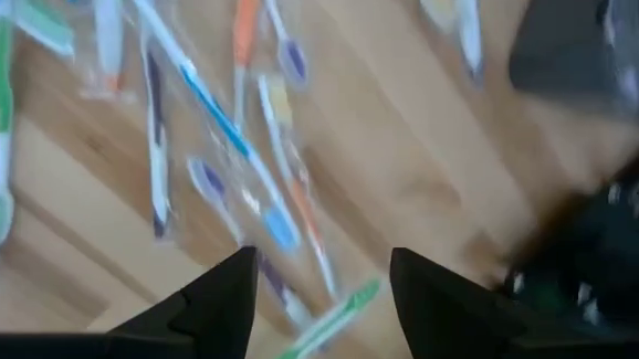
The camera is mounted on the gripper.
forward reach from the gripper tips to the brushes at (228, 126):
13.4 centimeters
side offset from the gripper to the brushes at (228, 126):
5.0 centimeters left
